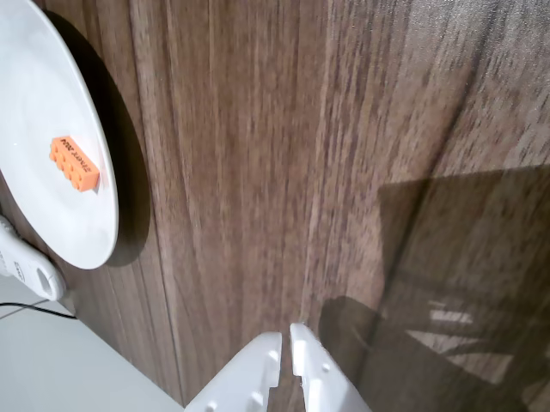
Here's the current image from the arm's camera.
What's the minimum gripper opening that fits around the brick @ (75,163)?
0.018 meters
How long do you think the brick @ (75,163) is?
a: 0.127 meters
b: 0.088 meters
c: 0.061 meters
d: 0.042 meters
d
Which is nearer to us in this shot, the plate @ (51,215) or the brick @ (75,163)?
a: the brick
b: the plate
a
